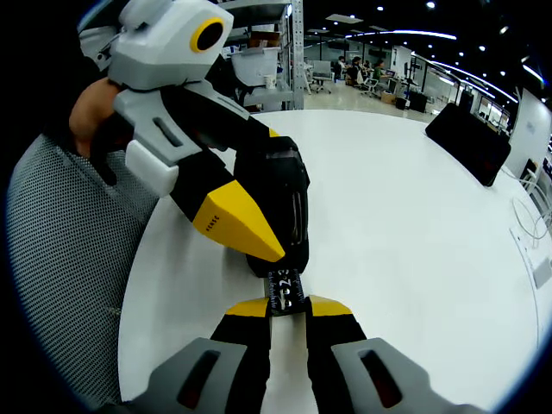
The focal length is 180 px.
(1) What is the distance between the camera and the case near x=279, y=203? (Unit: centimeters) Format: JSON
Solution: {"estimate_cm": 10.3}
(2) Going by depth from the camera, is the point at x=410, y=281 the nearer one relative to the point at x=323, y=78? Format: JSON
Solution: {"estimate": true}
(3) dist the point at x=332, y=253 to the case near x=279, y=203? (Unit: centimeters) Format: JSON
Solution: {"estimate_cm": 7.6}
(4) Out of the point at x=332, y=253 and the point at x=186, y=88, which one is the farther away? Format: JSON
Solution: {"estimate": "point at x=332, y=253"}
